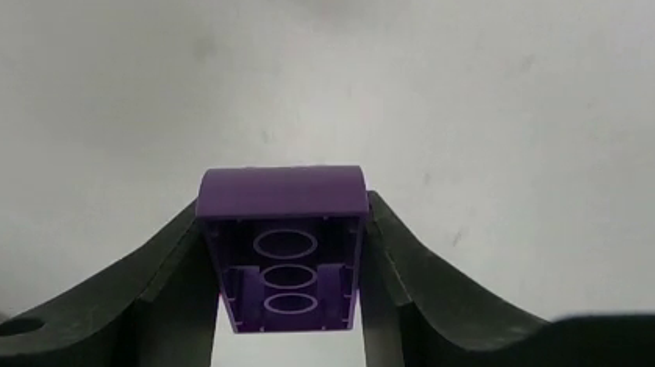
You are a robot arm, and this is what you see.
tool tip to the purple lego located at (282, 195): 0.8 in
